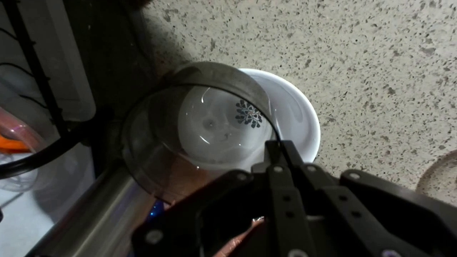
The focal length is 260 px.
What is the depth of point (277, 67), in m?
0.30
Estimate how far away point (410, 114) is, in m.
0.30
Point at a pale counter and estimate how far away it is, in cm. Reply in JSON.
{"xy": [375, 53], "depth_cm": 27.2}
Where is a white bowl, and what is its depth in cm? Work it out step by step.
Pixel: (300, 117)
Opposite edges: (266, 71), (316, 153)
Apparent span = √((316 - 266)² + (153 - 71)²) = 96 px
True span ≈ 9.7 cm
Depth = focal length × true span / apparent span = 260 × 9.7 / 96 = 26.3 cm
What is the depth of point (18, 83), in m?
0.29
